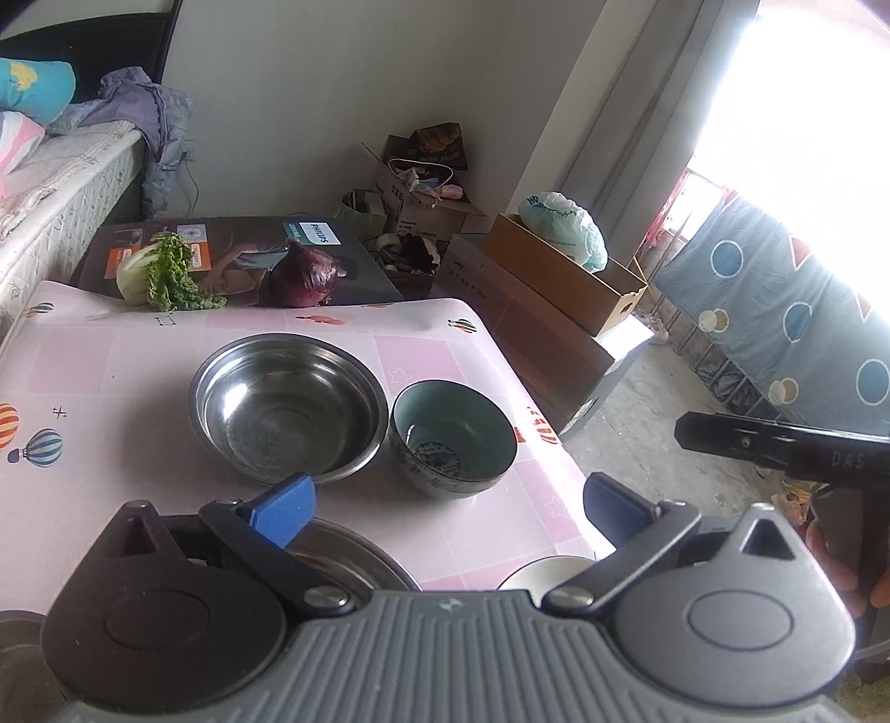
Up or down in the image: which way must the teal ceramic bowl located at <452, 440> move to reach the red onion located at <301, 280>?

Up.

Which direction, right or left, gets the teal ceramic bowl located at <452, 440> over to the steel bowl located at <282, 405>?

Left.

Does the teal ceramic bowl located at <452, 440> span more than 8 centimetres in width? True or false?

True.

